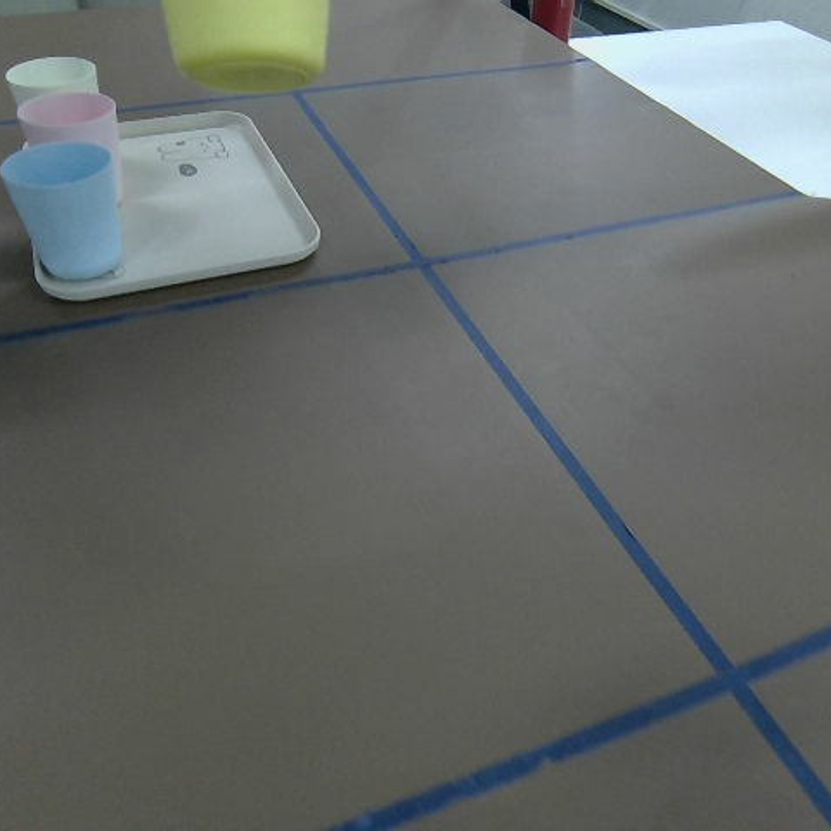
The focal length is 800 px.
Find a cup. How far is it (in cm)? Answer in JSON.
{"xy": [71, 220], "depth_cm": 57.8}
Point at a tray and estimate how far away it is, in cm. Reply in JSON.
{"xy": [213, 208], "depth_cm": 71.1}
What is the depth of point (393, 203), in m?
0.736
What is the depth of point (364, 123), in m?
0.872
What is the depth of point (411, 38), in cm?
109.7
